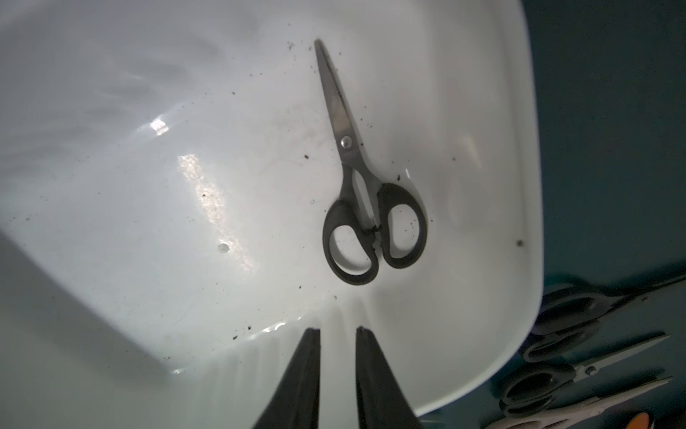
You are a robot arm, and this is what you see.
<question>To reach the black-handled scissors at (389, 195), which way would the black scissors at (575, 307) need to slide across the image, right or left?</question>
<answer>left</answer>
<question>The black-handled scissors at (389, 195) is where the black scissors at (575, 307) needs to go. Does it have to move closer to the camera or farther from the camera?</question>
<answer>closer</answer>
<question>Considering only down and up in the image, which one backs the gripper off from the black-handled scissors at (389, 195)?</question>
<answer>down</answer>
<question>Looking at the picture, is the black-handled scissors at (389, 195) down or up from the black scissors at (575, 307)? Just say which.</question>
<answer>up</answer>
